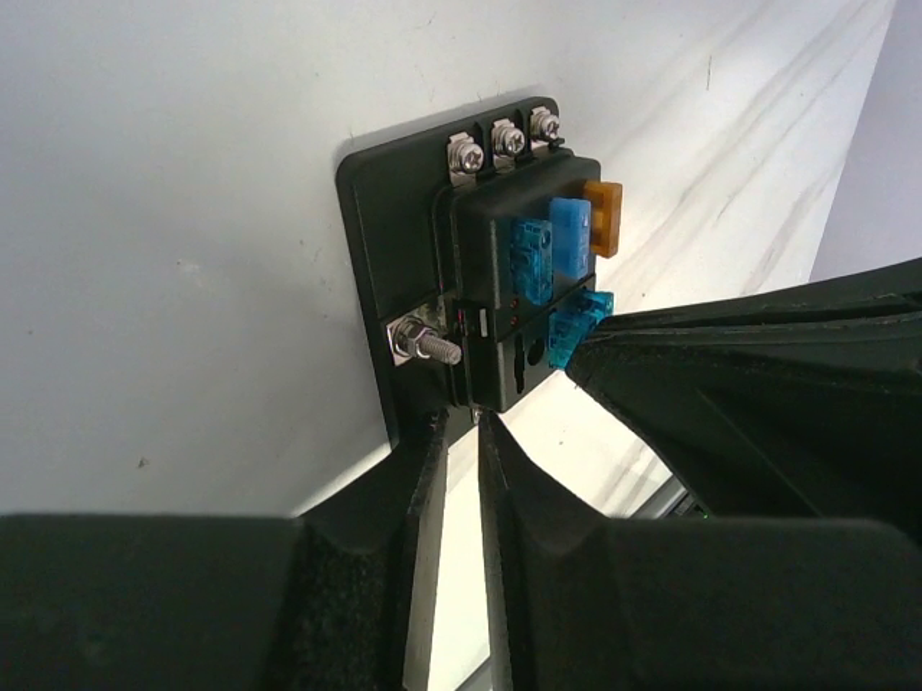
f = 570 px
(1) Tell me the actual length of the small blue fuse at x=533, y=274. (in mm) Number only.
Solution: 19
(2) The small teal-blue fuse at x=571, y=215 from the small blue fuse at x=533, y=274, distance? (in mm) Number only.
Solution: 16
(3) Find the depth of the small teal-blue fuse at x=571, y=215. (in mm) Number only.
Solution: 126
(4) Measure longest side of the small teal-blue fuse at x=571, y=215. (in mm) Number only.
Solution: 17
